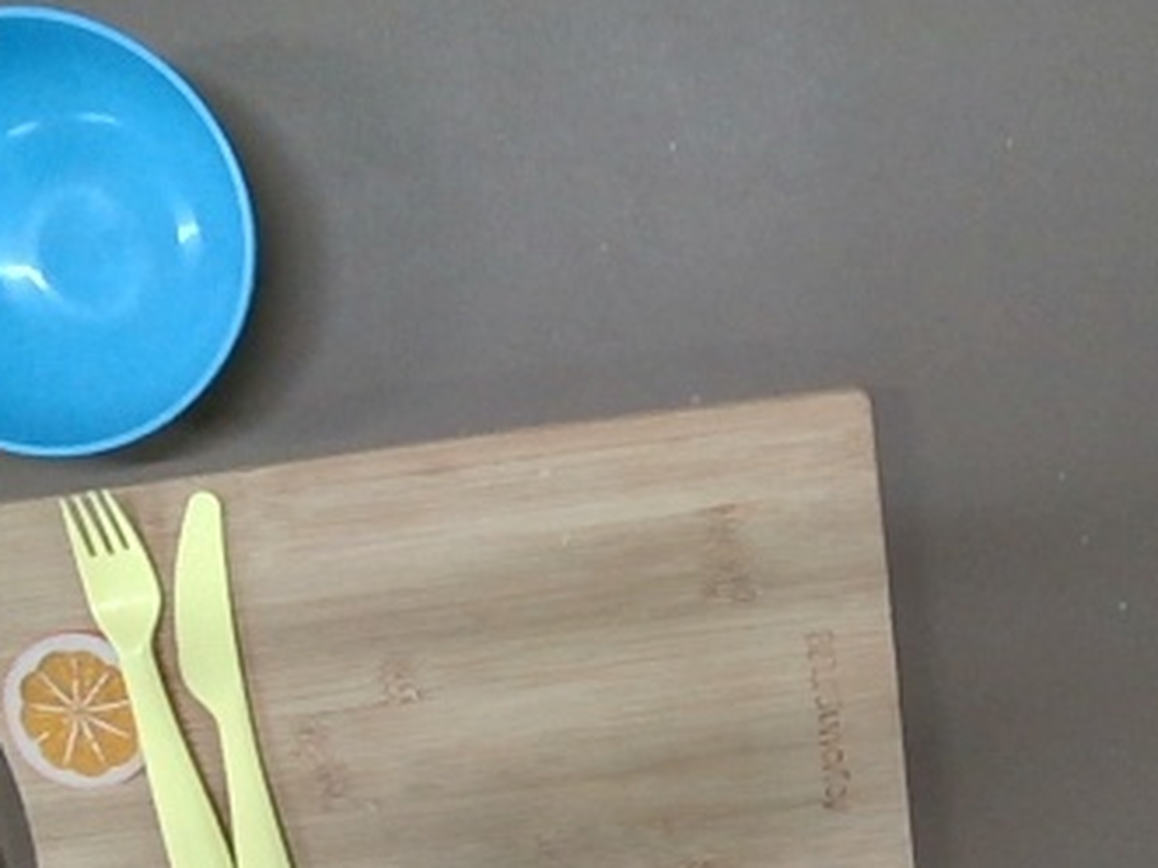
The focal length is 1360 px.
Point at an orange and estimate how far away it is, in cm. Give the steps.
Location: (68, 715)
Edge pixels: (49, 639), (83, 786)
Size in pixels = √((83 - 49)² + (786 - 639)²) = 151 px
Actual size ≈ 5.5 cm
Distance = focal length × actual size / size in pixels = 1360 × 5.5 / 151 = 49.5 cm
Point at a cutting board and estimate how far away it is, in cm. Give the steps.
Location: (572, 670)
Edge pixels: (27, 805), (895, 699)
Size in pixels = √((895 - 27)² + (805 - 699)²) = 874 px
Actual size ≈ 32.0 cm
Distance = focal length × actual size / size in pixels = 1360 × 32.0 / 874 = 49.8 cm
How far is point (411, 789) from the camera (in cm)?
49.9
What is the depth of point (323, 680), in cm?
49.0
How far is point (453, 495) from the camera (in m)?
0.476
